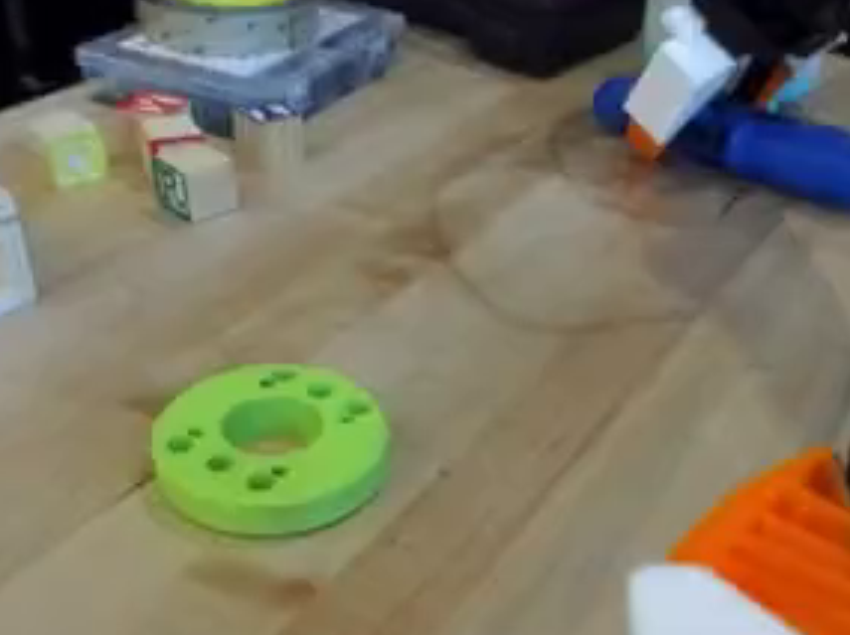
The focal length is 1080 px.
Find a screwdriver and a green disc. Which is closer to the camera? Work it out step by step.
Screwdriver: at (809, 159), depth ≈ 65.7 cm
Green disc: at (272, 433), depth ≈ 43.5 cm
Comparison: 43.5 < 65.7
Closer: green disc
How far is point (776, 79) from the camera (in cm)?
67.1
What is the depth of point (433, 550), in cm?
40.3
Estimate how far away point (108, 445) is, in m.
0.430
